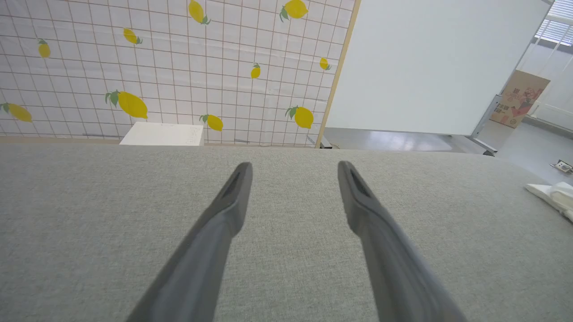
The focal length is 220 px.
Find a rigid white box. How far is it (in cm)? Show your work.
Pixel: (164, 134)
Opposite edges: (127, 133), (202, 135)
Apparent span = √((202 - 127)² + (135 - 133)²) = 75 px
Actual span ≈ 23.3 cm
Depth = focal length · actual span / apparent span = 220 · 23.3 / 75 = 68.3 cm
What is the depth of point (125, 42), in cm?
61.6
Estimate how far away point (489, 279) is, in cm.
20.2
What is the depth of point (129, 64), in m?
0.650
